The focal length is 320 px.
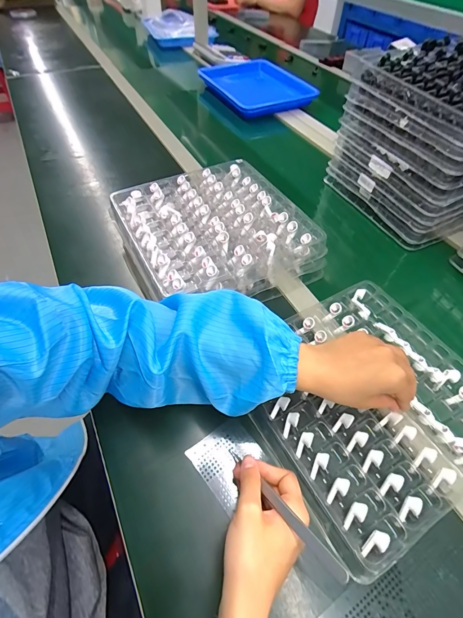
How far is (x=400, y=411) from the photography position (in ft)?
1.137

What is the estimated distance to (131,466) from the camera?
33.7 cm

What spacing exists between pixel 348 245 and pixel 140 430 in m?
0.561

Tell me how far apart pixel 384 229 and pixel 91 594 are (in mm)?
705

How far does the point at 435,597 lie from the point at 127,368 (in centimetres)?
34.3

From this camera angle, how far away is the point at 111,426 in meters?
0.357

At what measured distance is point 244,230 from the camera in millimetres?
485

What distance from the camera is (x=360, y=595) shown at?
0.279 meters

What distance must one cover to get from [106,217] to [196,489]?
485 millimetres

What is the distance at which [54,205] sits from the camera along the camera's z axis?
0.621m

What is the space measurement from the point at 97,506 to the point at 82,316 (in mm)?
376

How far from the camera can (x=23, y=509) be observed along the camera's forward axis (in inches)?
10.92

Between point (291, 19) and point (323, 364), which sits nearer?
point (323, 364)

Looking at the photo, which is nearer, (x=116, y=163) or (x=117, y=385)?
(x=117, y=385)

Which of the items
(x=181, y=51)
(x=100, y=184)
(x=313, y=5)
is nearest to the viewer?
(x=100, y=184)

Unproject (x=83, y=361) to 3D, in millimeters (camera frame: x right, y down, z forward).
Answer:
(-127, 45, 273)

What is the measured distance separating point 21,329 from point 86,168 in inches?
23.22

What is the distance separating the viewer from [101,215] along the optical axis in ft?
1.958

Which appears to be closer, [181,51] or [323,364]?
[323,364]

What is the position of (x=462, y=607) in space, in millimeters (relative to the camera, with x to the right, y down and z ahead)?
(200, 259, 275)

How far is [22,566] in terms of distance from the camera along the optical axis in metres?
0.315

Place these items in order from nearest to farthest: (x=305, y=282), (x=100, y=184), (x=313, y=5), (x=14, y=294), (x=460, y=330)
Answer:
(x=14, y=294), (x=305, y=282), (x=460, y=330), (x=100, y=184), (x=313, y=5)

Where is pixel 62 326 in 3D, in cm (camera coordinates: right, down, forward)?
(-14.0, 1.5, 26.3)
